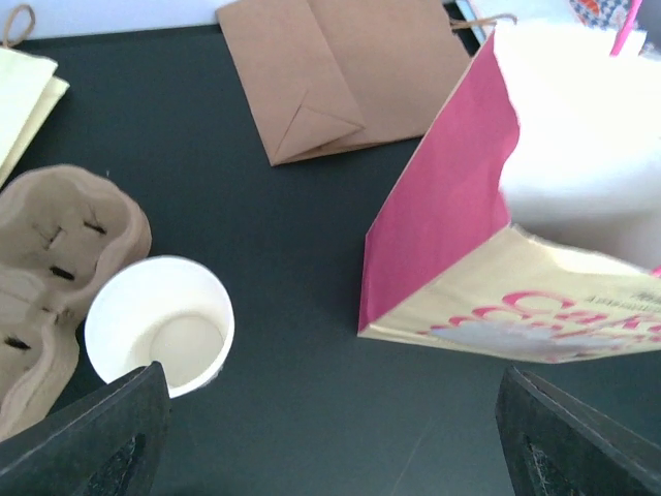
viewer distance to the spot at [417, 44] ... 0.54 m
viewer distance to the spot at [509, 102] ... 0.17 m
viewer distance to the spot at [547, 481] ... 0.08 m
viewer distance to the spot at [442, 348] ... 0.41 m
